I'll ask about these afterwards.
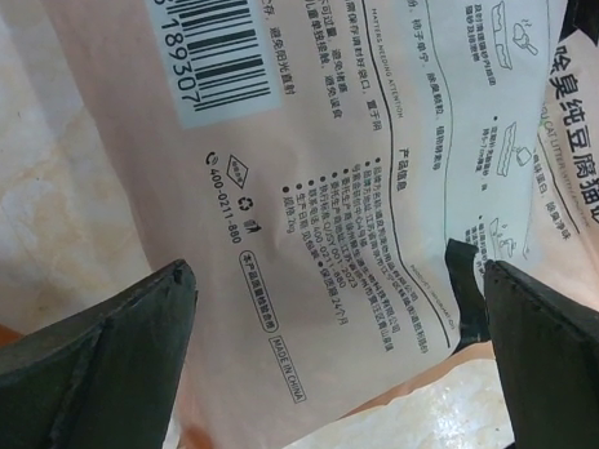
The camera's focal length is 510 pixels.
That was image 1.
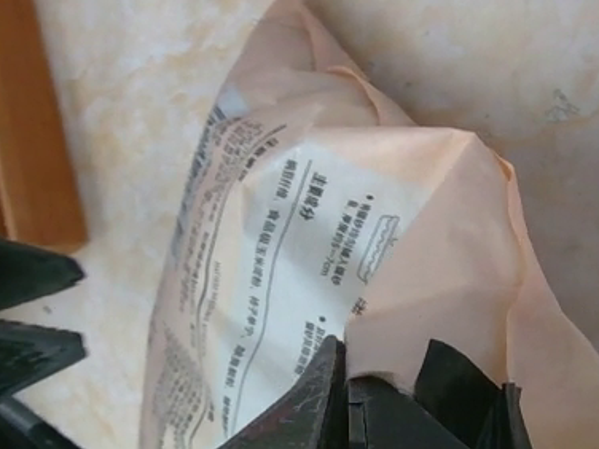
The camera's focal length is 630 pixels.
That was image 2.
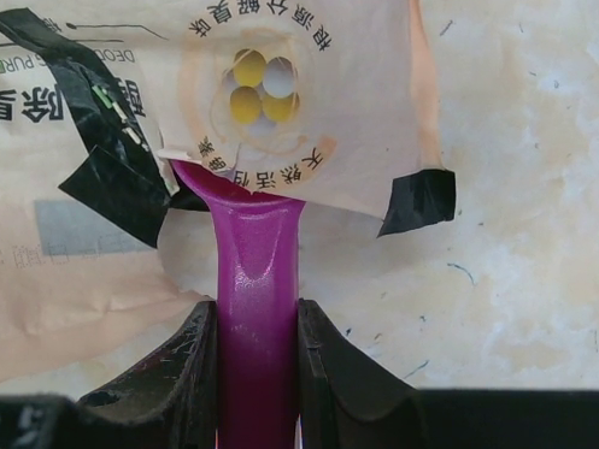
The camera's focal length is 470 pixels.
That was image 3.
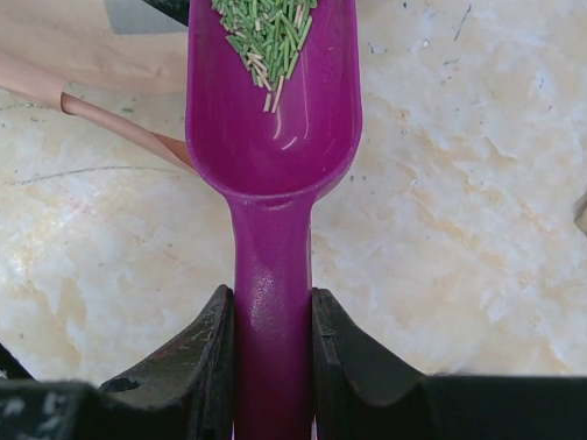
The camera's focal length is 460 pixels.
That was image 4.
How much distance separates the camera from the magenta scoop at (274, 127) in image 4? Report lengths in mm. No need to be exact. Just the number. 175
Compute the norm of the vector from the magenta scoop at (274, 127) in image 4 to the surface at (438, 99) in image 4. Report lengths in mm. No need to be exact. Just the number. 151
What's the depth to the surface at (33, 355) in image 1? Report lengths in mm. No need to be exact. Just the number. 85
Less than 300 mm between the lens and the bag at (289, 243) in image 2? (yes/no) Yes
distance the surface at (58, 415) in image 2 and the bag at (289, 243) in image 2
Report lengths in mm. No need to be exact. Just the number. 355
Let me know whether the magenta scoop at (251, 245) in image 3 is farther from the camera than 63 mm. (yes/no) Yes
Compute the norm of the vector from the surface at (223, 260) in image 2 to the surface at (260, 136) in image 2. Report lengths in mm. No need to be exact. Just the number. 43
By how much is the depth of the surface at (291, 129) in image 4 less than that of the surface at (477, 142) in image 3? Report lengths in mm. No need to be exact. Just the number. 35
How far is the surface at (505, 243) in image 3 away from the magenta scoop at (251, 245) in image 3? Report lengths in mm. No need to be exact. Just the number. 142
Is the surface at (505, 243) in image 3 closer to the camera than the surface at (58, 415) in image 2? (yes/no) Yes
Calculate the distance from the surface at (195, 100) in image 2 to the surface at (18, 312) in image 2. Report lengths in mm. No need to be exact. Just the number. 255
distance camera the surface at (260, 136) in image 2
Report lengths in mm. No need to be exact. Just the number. 209
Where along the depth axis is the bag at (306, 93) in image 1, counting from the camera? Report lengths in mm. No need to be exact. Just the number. 156
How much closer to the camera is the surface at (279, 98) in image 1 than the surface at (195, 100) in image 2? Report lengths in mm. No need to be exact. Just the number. 205
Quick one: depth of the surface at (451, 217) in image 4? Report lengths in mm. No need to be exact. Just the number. 289
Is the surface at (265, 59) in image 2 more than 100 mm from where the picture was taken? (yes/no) Yes
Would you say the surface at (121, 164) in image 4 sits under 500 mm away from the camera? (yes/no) Yes
